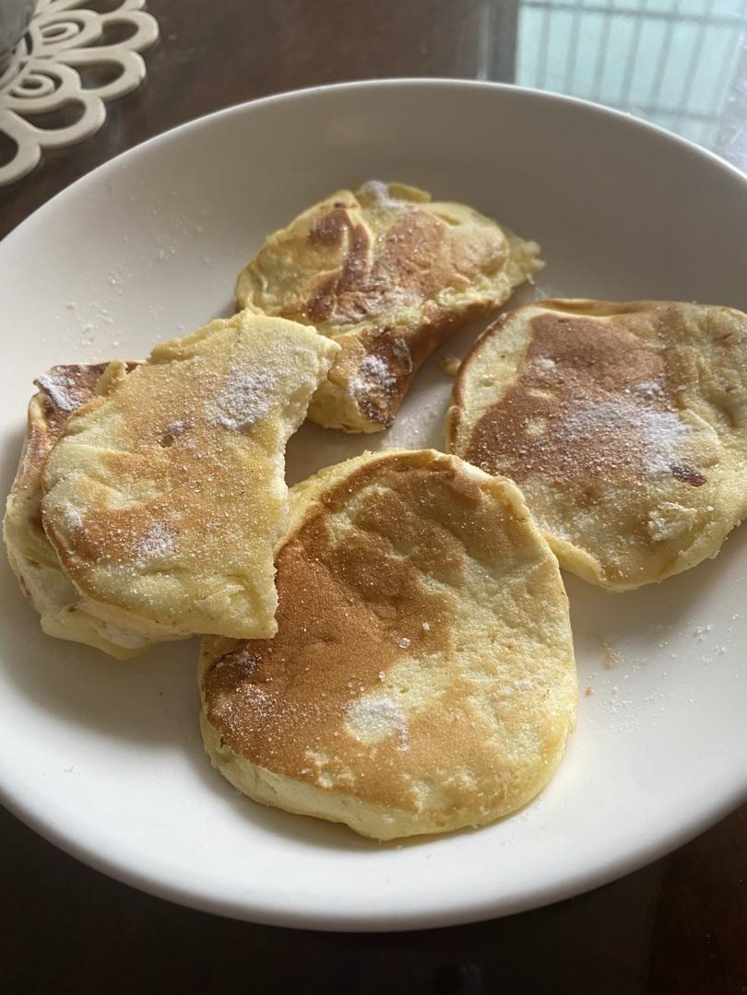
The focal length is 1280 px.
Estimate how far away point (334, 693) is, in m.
0.307
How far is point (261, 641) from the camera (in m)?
0.316
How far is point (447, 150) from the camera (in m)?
0.409
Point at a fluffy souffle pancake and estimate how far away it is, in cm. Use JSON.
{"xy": [399, 656], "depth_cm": 31.2}
